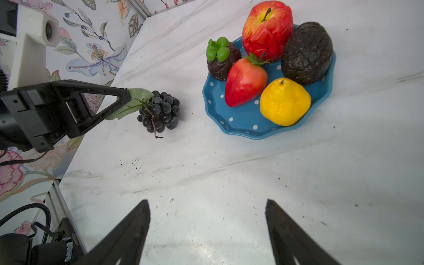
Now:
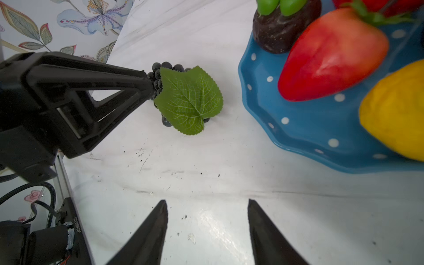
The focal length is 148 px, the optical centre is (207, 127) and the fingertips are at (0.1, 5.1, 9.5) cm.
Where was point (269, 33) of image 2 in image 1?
[215, 70]
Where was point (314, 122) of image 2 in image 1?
[246, 117]
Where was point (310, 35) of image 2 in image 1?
[232, 71]
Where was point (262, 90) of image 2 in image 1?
[218, 103]
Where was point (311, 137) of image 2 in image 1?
[244, 125]
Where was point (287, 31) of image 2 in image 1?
[224, 69]
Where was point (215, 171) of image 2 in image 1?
[192, 161]
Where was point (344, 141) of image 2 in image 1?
[260, 125]
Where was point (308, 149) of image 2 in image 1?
[242, 132]
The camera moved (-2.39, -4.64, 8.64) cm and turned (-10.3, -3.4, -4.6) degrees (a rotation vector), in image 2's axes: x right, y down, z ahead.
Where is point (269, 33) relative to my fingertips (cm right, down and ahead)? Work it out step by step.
In image 1: (215, 70)
Lens distortion: small
Corrected for the turn = (215, 70) rotated by (10.3, 3.4, 4.6) degrees = (231, 38)
Parallax in x = 231 − 269 = -38 px
Pixels from centre = 231 − 207 = 24 px
Depth = (focal length × move right − pixels from centre × move ahead) ÷ parallax = (148 × (-2.39) − 24 × 8.64) ÷ (-38) = (-353.72 − 207.36) ÷ (-38) = -561.08 ÷ (-38) = 14.8 cm
Right of the camera ≈ 6.3 cm
Down from the camera ≈ -8.7 cm
Offset = (right, down, depth) − fingertips = (6.3, -8.7, 14.8) − (0.1, 5.1, 9.5) = (6.2, -13.8, 5.3) cm
Between the fingers? no
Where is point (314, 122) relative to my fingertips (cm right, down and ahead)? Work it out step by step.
In image 1: (246, 117)
Lens distortion: small
Corrected for the turn = (246, 117) rotated by (10.3, 3.4, 4.6) degrees = (259, 93)
Parallax in x = 259 − 314 = -55 px
Pixels from centre = 259 − 207 = 52 px
Depth = (focal length × move right − pixels from centre × move ahead) ÷ parallax = (148 × (-2.39) − 52 × 8.64) ÷ (-55) = (-353.72 − 449.28) ÷ (-55) = -803 ÷ (-55) = 14.6 cm
Right of the camera = (x − centre x) × depth ÷ focal length = (314 − 207) × 14.6 ÷ 148 = 10.6 cm
Down from the camera = (y − centre y) × depth ÷ focal length = (122 − 127) × 14.6 ÷ 148 = -0.5 cm
Offset = (right, down, depth) − fingertips = (10.6, -0.5, 14.6) − (0.1, 5.1, 9.5) = (10.5, -5.6, 5.1) cm
Between the fingers? no
